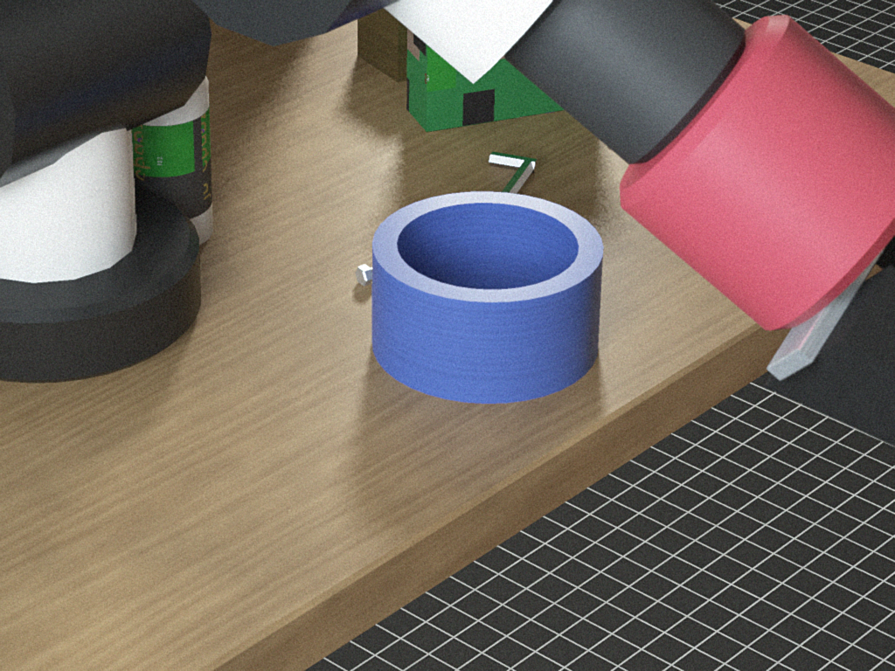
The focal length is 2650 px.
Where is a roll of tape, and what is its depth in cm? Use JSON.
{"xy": [484, 324], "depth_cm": 107.0}
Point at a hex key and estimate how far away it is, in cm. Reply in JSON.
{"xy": [514, 164], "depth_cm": 126.9}
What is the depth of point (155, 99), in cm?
108.7
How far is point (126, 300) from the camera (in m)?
1.09
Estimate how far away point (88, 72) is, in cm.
104.6
